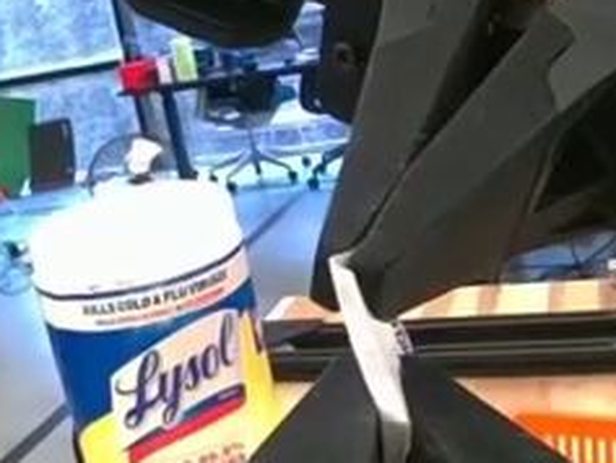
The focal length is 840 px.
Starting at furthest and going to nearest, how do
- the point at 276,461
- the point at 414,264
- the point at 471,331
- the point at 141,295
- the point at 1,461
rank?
the point at 1,461 → the point at 471,331 → the point at 141,295 → the point at 414,264 → the point at 276,461

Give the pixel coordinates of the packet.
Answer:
(385, 459)

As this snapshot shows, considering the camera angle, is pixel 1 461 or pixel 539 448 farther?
pixel 1 461

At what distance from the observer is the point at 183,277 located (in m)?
0.396

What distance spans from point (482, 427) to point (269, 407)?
37.2 cm

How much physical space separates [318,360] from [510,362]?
0.155 metres

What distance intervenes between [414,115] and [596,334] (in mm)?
573

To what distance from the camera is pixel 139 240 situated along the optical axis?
398mm

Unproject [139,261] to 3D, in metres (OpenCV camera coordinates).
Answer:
(-0.079, 0.014, 0.392)

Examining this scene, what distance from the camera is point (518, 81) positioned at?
0.120 metres

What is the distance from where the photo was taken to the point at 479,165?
117 millimetres

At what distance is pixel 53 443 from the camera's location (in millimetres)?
2643

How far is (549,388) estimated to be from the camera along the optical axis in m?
0.602

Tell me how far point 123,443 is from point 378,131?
33.4 centimetres

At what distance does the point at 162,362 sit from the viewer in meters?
0.401

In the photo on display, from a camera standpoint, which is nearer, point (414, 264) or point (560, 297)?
point (414, 264)

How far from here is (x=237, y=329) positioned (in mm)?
421

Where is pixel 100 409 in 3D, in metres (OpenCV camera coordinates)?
(-0.102, 0.088, 0.412)
